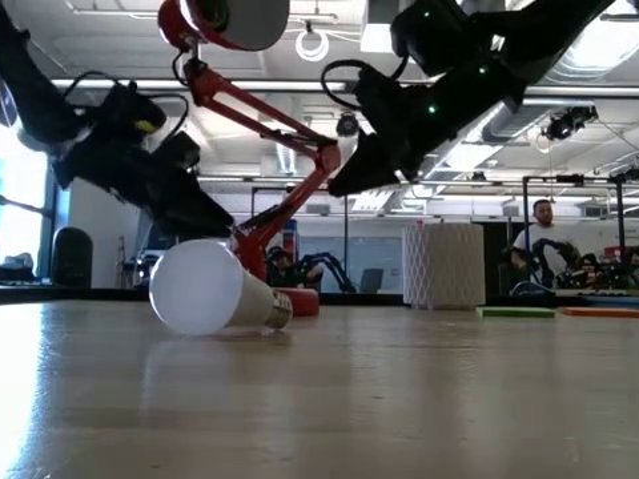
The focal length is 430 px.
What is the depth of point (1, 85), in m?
0.482
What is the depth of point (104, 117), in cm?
52.5
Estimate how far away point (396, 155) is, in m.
0.385
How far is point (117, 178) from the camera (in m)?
0.513
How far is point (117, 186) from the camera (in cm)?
51.1
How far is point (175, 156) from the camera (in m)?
0.463
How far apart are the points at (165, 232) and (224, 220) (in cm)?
11.1
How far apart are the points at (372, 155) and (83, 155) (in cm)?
33.6
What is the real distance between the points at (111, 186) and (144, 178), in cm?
8.3
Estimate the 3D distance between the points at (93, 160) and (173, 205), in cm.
11.8
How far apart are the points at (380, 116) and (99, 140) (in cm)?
34.6
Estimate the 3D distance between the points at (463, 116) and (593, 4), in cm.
15.4
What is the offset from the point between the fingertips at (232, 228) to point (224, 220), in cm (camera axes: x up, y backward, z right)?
0.9, 2.7, -0.5
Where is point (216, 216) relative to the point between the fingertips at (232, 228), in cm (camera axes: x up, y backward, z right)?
1.4, 3.1, -1.4
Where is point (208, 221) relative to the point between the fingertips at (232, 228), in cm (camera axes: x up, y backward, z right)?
0.7, 3.3, -2.3
